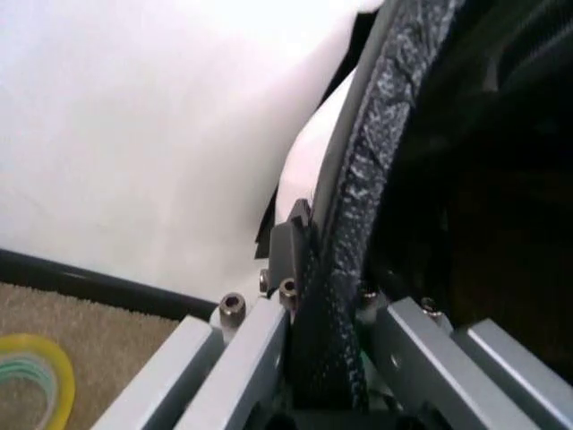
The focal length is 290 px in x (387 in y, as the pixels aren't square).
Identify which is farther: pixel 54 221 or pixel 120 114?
pixel 54 221

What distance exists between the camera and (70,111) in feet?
0.961

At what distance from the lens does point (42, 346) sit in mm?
360

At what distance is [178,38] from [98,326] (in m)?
0.356

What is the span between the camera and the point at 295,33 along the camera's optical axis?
0.968ft

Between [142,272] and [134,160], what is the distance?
164 mm

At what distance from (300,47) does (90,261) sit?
36.5 centimetres

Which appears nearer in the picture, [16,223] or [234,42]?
[234,42]

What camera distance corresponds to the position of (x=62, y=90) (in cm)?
28.0

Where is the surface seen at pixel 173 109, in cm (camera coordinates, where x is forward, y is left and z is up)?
(31.3, 12.2, 8.7)

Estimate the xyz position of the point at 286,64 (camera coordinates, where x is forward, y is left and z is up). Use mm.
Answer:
(311, -1, 122)

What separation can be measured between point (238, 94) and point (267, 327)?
0.886 ft

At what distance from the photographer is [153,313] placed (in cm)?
49.3

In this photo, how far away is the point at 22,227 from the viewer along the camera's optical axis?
1.177ft

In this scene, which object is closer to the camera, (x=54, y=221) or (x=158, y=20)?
(x=158, y=20)

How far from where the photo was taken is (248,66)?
304 mm

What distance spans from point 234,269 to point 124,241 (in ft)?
0.544

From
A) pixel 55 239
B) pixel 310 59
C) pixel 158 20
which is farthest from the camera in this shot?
pixel 55 239

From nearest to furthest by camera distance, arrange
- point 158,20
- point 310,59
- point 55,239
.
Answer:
point 158,20 → point 310,59 → point 55,239

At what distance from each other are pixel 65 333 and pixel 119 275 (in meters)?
0.090

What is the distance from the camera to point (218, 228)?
42.2cm

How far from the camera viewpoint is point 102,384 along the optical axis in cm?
40.9

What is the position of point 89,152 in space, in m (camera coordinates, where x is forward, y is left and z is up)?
(0.321, 0.220, 0.053)
